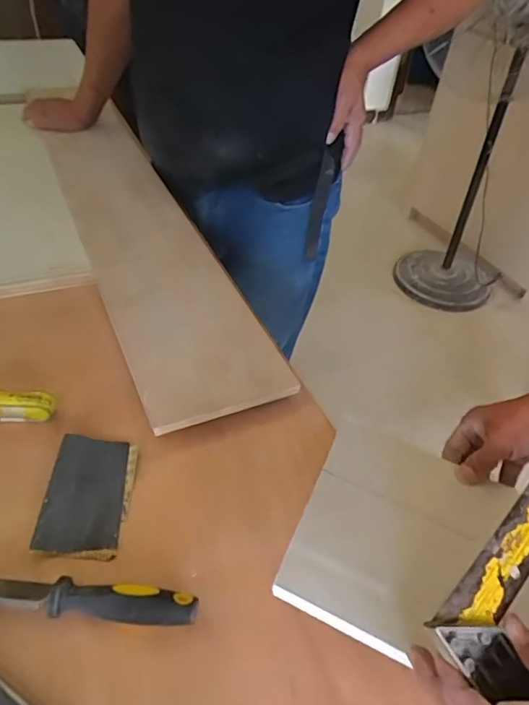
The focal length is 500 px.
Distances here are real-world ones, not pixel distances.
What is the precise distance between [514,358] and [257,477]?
72.92 inches

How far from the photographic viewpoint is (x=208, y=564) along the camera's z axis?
0.446m

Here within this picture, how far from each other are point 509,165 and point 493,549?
6.088 feet

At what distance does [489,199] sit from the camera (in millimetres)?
1921

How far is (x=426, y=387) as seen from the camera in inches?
79.90

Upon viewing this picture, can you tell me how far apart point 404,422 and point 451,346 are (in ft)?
1.283

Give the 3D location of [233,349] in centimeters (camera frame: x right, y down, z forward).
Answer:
(-3.8, -0.4, 59.1)

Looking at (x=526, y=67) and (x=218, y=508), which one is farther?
(x=526, y=67)

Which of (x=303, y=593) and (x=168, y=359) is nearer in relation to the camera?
(x=303, y=593)

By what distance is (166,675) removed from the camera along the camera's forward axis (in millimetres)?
375

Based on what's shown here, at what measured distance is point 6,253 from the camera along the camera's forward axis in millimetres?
1152

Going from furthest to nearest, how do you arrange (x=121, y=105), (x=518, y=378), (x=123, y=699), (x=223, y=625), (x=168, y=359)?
(x=518, y=378), (x=121, y=105), (x=168, y=359), (x=223, y=625), (x=123, y=699)

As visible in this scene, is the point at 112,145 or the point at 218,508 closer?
the point at 218,508

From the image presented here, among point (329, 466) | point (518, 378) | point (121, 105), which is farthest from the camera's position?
point (518, 378)

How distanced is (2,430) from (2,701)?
0.266 meters

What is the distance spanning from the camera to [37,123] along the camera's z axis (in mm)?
1030

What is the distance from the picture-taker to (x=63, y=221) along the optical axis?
3.759 feet

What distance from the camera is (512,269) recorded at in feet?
6.689

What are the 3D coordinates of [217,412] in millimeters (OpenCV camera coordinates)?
(-50, 64, 535)

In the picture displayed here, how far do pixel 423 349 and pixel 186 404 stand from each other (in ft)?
5.627

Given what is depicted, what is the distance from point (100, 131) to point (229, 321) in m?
0.680

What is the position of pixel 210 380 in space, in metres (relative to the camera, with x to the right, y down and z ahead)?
(-0.061, 0.031, 0.558)

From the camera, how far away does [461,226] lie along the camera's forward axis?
2064 millimetres
